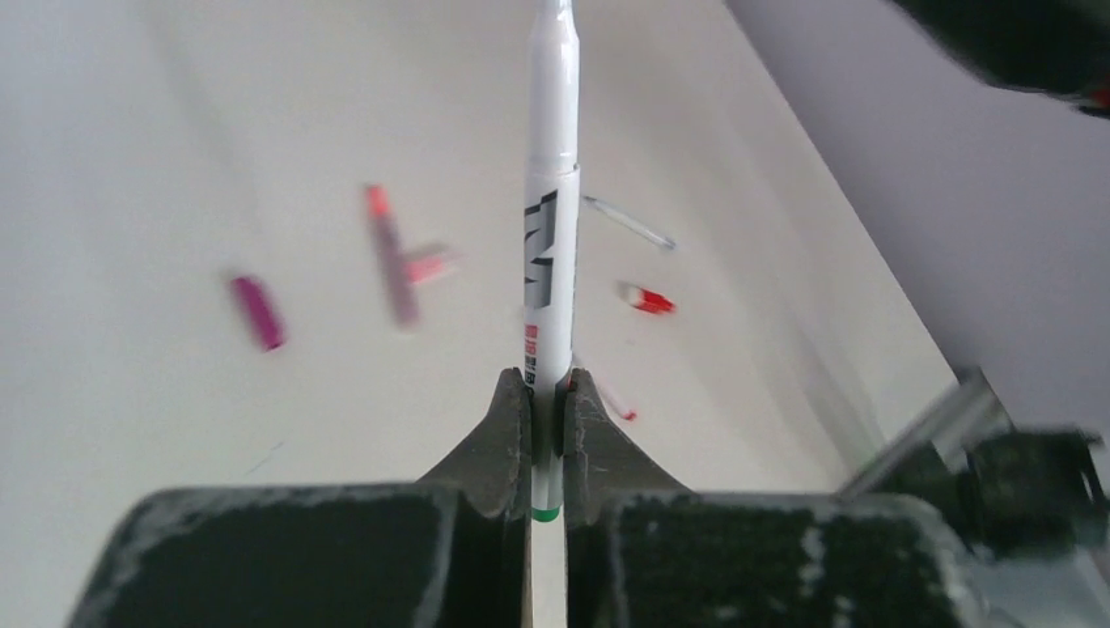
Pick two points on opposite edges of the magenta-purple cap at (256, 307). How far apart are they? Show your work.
Real size ≈ 4.4 cm
Opposite edges: (242, 277), (277, 349)
Apparent size = √((277 - 242)² + (349 - 277)²) = 80 px
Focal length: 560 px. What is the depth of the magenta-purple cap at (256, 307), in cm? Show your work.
Depth = focal length · real size / apparent size = 560 · 4.4 / 80 = 30.8 cm
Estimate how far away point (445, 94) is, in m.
0.44
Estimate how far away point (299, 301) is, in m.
0.32
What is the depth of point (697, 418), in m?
0.43
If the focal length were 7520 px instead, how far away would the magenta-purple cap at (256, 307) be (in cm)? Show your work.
Depth = focal length · real size / apparent size = 7520 · 4.4 / 80 = 413.6 cm
